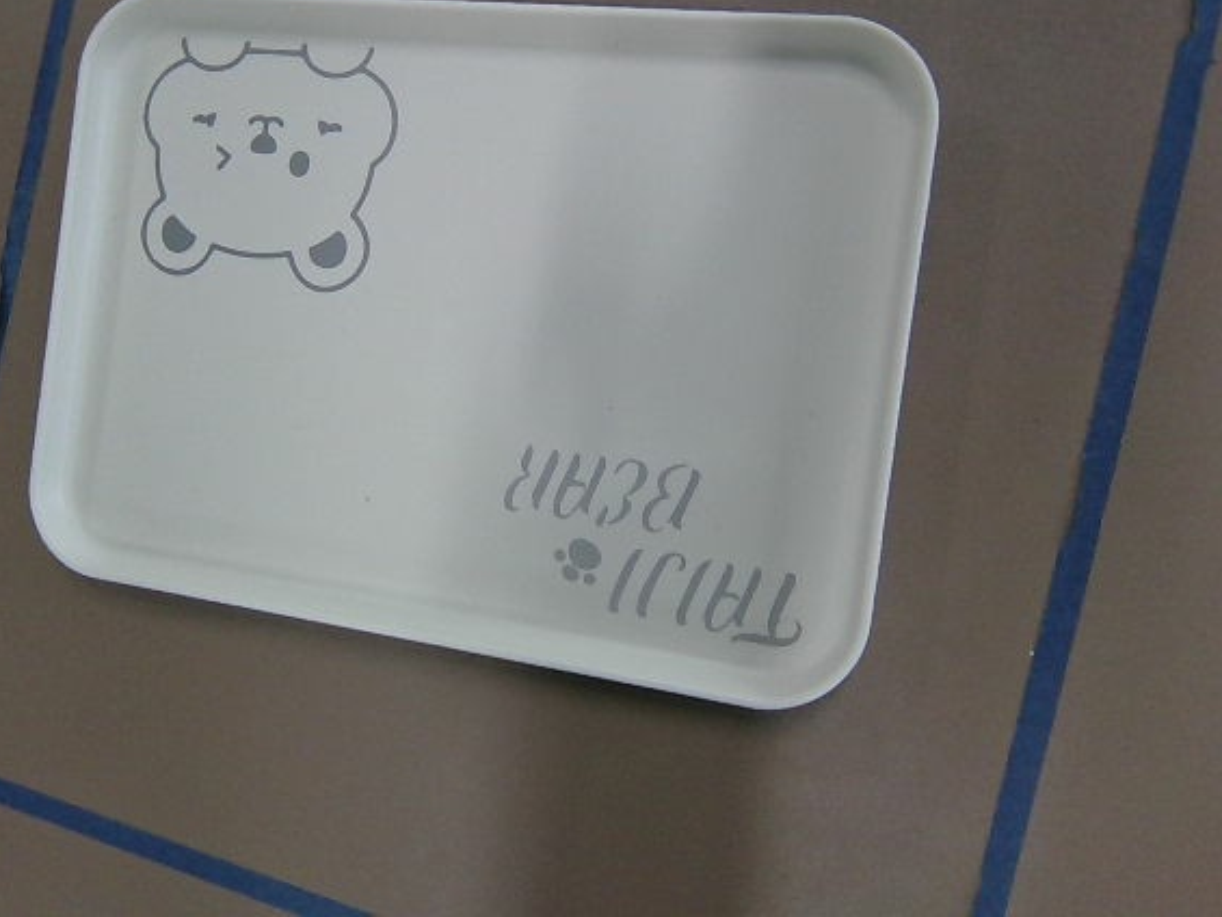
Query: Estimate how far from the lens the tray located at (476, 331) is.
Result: 0.354 metres, roughly.
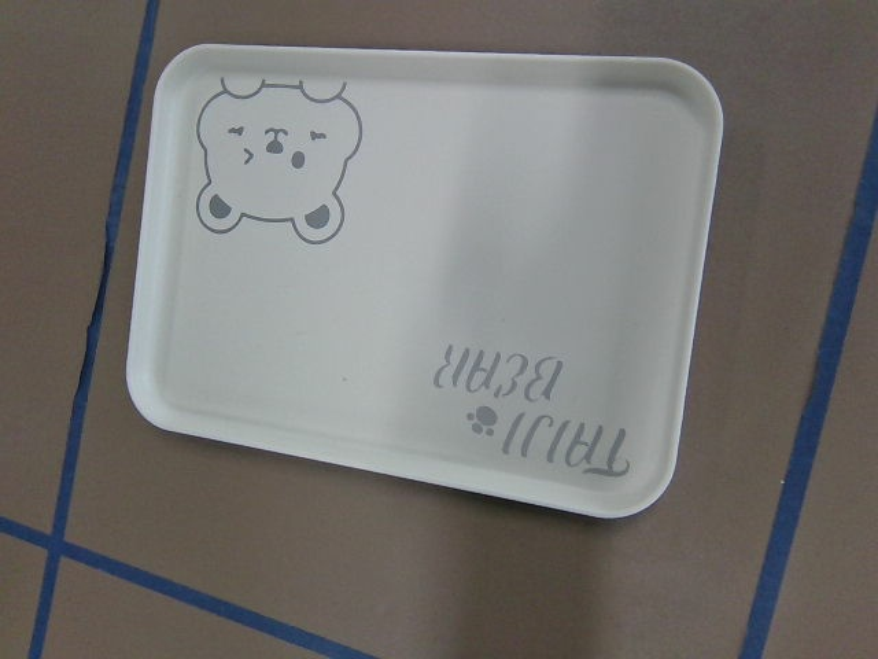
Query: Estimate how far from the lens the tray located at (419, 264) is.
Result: 0.341 metres, roughly.
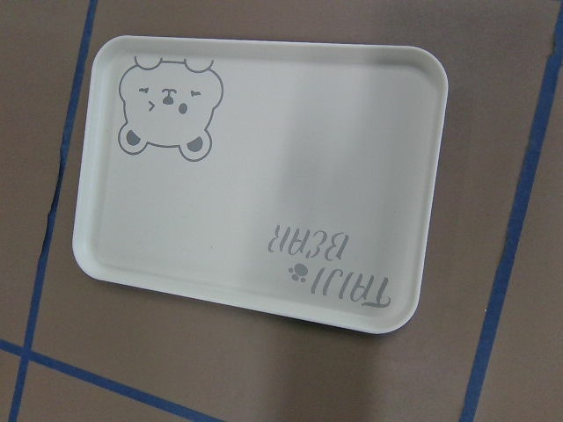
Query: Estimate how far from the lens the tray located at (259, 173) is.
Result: 0.347 metres, roughly.
